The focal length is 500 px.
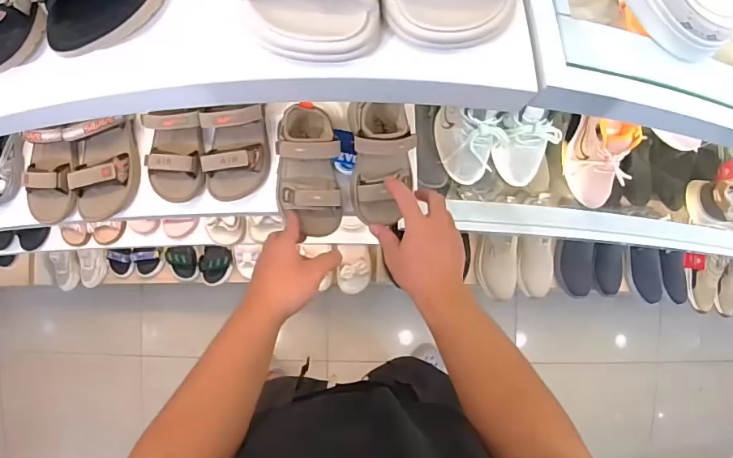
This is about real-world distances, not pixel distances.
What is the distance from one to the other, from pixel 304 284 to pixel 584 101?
0.339m

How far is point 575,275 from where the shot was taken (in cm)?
121.3

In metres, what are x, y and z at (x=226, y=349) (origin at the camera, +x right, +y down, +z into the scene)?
(-0.131, 0.112, 0.446)

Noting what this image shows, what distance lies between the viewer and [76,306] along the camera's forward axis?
4.670 ft

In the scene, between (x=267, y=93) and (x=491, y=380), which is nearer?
(x=267, y=93)

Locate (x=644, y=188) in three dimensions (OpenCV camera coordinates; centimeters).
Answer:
(72.2, -13.7, 115.3)

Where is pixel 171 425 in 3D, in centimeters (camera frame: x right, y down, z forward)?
(-16.9, 16.9, 38.8)

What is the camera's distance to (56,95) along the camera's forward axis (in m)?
0.244

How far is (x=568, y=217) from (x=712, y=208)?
0.326m

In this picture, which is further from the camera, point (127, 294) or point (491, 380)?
point (127, 294)

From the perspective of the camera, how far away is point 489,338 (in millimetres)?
489

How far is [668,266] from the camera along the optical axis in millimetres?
1281

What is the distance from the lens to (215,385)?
417mm

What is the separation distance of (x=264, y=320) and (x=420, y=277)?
0.181 m

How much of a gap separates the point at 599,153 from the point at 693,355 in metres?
1.387

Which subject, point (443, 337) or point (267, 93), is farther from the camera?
point (443, 337)

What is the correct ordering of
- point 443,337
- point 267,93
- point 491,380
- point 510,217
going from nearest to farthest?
point 267,93, point 491,380, point 443,337, point 510,217

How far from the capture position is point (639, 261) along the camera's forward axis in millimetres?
1272

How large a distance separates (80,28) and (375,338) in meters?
1.354

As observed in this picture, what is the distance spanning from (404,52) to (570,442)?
0.352 metres

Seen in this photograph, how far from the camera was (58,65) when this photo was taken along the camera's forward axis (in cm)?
24.5

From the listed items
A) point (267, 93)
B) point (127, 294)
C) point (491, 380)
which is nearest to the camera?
point (267, 93)

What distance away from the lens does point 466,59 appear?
25.5 centimetres
